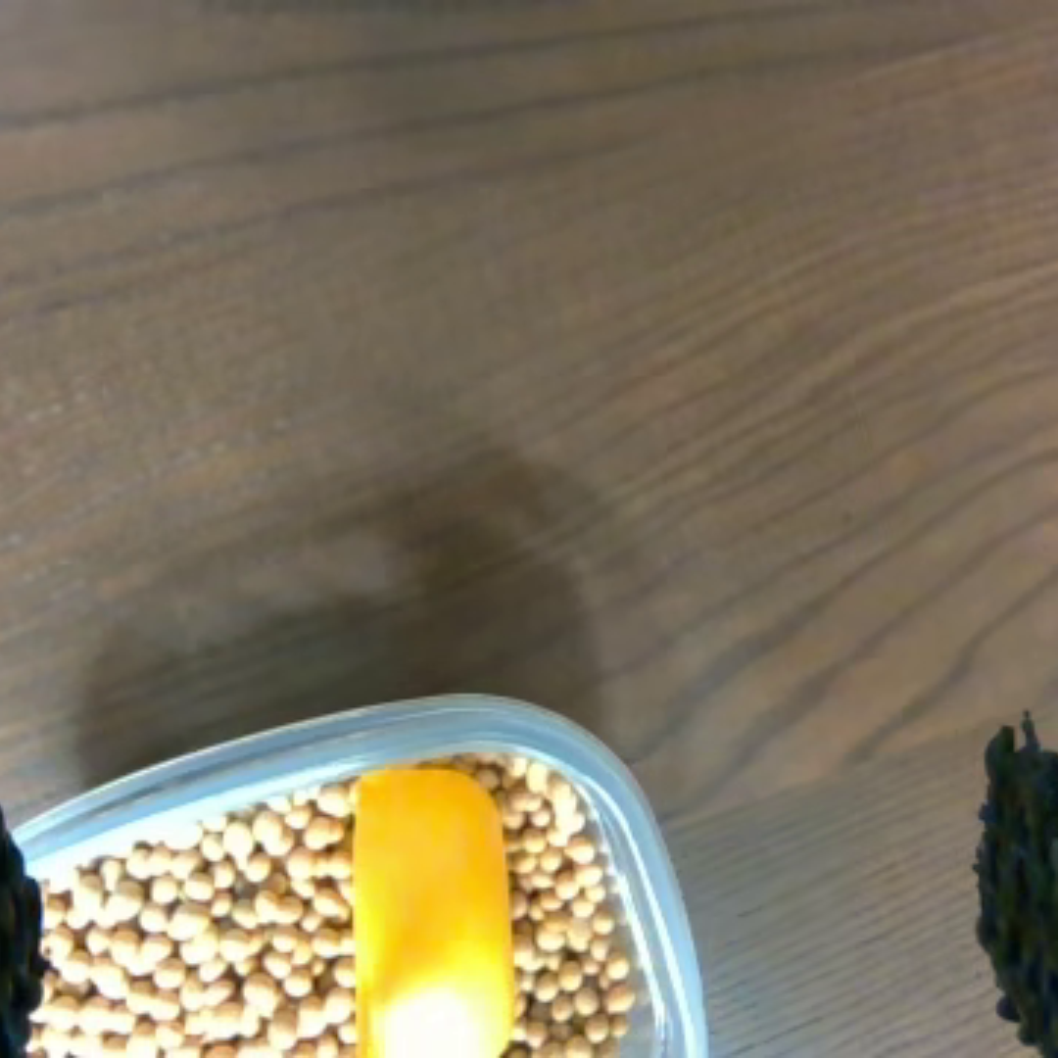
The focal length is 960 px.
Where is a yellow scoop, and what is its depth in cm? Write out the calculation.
Pixel: (430, 833)
Opposite edges: (354, 913), (509, 913)
Span in the image = 509 - 354 = 155 px
Real span: about 3.1 cm
Depth = focal length * real span / span in the image = 960 * 3.1 / 155 = 19.2 cm
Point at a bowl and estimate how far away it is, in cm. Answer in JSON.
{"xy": [227, 777], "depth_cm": 20.0}
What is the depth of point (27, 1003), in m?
0.096
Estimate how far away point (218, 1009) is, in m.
0.210
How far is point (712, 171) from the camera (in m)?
0.272
